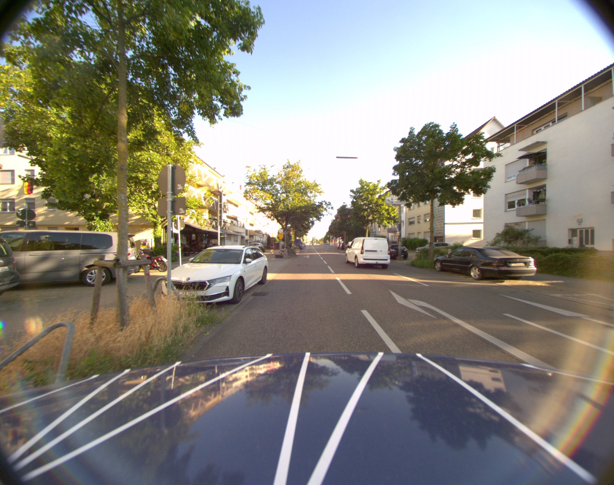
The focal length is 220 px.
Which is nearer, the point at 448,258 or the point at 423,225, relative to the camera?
the point at 448,258

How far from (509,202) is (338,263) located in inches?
803

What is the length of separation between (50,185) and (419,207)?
39.8 metres

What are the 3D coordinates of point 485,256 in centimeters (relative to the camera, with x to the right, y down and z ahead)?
(727, 46, 882)

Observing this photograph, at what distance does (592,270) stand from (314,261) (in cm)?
1455

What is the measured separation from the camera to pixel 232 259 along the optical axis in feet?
20.7

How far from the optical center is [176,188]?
3.74 m

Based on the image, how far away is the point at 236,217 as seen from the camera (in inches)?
1521

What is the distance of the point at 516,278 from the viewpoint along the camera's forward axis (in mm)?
7996

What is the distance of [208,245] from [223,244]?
15.9 ft

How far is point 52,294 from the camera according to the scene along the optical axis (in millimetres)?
6665

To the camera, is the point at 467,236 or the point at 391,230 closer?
the point at 467,236

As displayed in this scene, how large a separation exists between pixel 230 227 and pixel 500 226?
35.3 metres

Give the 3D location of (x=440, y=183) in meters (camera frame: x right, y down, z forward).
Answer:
(6.94, -3.23, 11.30)

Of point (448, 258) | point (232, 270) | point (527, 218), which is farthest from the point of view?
point (527, 218)

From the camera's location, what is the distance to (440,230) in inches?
1183

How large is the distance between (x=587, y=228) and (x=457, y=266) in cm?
1288

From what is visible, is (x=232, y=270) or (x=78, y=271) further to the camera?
(x=78, y=271)

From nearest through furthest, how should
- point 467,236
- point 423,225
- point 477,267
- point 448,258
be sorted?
point 477,267 → point 448,258 → point 467,236 → point 423,225

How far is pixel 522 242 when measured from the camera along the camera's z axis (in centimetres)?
1814

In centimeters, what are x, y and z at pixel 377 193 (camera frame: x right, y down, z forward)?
(904, -670, 2807)

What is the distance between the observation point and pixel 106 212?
3006 mm

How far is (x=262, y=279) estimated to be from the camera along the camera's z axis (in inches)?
309
